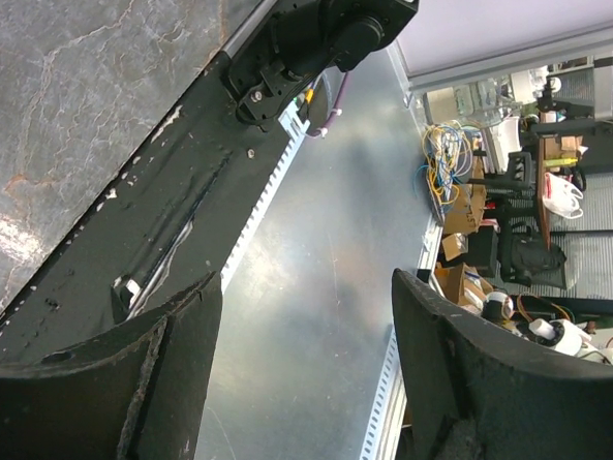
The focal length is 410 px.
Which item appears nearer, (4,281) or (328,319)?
(4,281)

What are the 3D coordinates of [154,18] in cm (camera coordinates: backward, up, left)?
(-30.4, 15.9, 11.4)

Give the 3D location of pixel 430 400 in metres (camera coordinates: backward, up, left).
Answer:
(-0.102, -0.043, -0.031)

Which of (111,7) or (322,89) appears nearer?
(111,7)

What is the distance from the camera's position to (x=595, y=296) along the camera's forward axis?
4045mm

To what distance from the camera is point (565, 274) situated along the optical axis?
13.234 ft

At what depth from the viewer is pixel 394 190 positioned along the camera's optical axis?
659 mm

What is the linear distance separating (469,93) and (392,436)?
1.985 feet

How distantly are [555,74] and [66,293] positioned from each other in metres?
1.300

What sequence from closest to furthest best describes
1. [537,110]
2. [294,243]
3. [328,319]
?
[294,243] < [328,319] < [537,110]

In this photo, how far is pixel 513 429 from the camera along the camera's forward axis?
0.061 meters

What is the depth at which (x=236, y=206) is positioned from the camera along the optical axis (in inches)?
14.30

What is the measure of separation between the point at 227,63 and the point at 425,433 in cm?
34.4

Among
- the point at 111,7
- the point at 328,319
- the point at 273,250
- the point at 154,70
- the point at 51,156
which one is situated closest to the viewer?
the point at 51,156

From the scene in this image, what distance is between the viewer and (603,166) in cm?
395.8

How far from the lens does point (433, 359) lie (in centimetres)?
9.9

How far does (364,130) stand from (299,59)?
8.32 inches

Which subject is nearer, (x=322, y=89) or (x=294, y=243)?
(x=294, y=243)

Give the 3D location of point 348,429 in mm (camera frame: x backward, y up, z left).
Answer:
(-512, -254, -54)

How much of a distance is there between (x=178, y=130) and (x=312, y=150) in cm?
18.7

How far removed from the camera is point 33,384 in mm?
48

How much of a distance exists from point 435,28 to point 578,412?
0.712 metres

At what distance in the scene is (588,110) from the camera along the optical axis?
3.605ft
